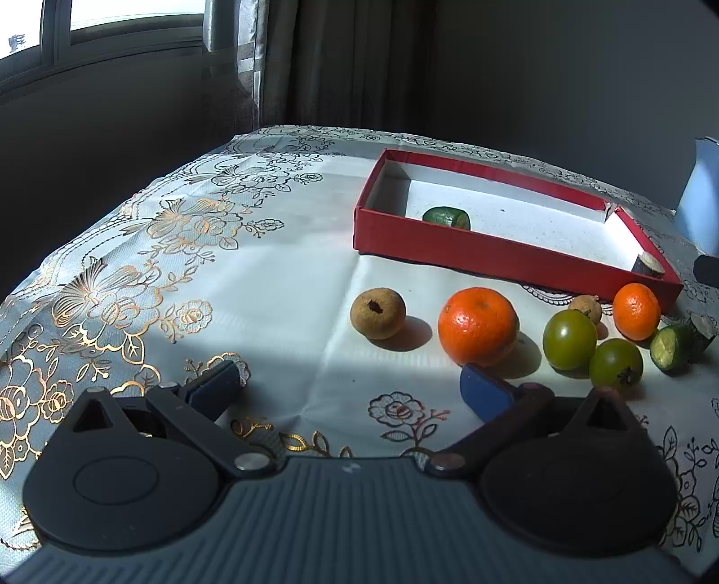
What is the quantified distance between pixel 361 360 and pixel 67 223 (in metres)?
0.733

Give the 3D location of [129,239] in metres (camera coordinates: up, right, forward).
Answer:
(0.040, -0.195, 0.247)

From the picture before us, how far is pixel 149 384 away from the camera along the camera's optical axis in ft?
0.454

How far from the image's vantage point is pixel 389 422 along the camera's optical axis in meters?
0.136

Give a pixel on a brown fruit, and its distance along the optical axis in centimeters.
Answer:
(378,313), 16.8 centimeters

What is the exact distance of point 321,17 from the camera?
0.569 meters

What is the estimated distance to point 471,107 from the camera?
1.150m

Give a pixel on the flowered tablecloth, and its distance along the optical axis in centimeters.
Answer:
(270, 278), 21.8 centimeters

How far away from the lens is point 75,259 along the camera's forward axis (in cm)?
21.9

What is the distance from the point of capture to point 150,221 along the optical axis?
0.274 meters

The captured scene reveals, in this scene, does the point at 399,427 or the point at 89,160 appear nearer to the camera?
the point at 399,427

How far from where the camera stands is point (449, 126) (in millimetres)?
1226

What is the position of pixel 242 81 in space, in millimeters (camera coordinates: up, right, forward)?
(444, -236, 607)

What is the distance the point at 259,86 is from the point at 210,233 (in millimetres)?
518

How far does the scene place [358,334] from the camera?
18.4cm

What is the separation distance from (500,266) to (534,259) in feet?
0.086

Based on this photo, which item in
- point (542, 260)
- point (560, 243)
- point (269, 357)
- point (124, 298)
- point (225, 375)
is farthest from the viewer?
point (560, 243)

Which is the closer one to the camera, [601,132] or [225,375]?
[225,375]

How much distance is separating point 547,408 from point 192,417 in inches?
3.87

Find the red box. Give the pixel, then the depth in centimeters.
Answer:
(494, 258), 22.4 centimeters
